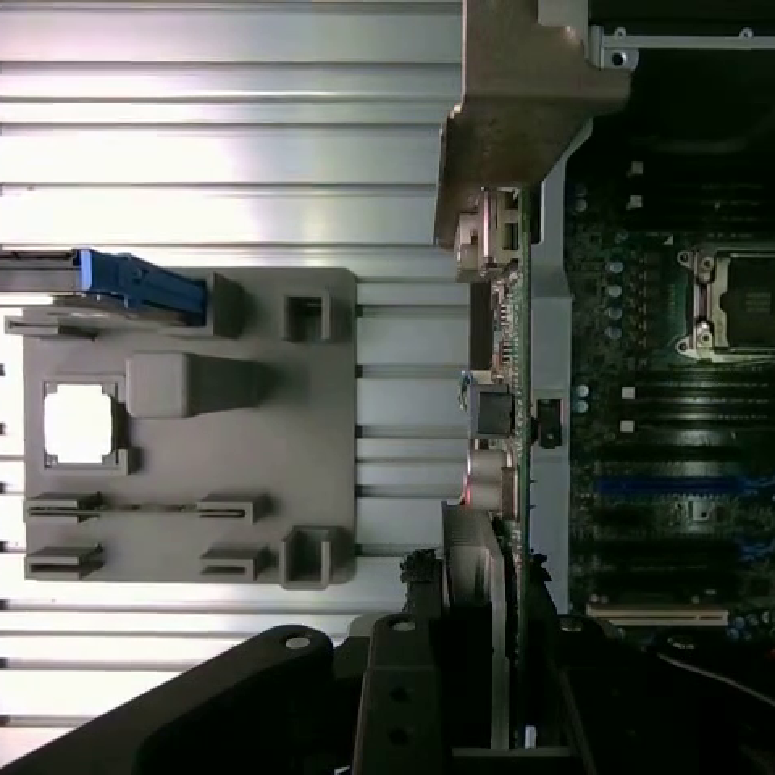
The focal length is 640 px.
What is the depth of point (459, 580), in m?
0.131
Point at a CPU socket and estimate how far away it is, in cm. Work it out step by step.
Position in the image: (758, 305)
Endpoints: (757, 244), (757, 360)
Span in pixels = 360 - 244 = 116 px
Physical span: about 7.3 cm
Depth = focal length * physical span / span in pixels = 640 * 7.3 / 116 = 40.3 cm
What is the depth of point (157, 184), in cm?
41.9
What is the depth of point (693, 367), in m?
0.399
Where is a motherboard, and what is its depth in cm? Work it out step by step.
Position in the image: (766, 402)
Endpoints: (761, 159), (761, 638)
Span in pixels = 638 - 159 = 479 px
Physical span: about 30.5 cm
Depth = focal length * physical span / span in pixels = 640 * 30.5 / 479 = 40.8 cm
